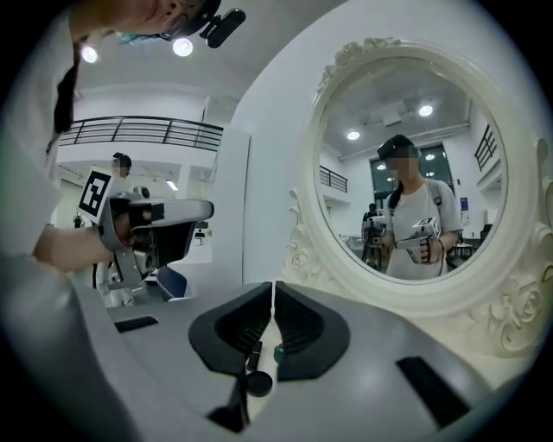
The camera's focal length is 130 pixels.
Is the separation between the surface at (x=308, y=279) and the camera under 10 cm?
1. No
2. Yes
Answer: 1
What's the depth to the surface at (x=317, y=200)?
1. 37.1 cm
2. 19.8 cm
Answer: 1
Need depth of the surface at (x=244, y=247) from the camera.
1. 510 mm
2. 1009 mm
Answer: 2
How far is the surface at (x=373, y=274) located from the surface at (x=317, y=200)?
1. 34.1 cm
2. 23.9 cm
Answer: 2
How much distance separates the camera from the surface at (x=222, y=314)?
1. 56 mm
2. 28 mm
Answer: 1
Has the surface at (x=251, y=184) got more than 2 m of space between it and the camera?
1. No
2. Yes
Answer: 1
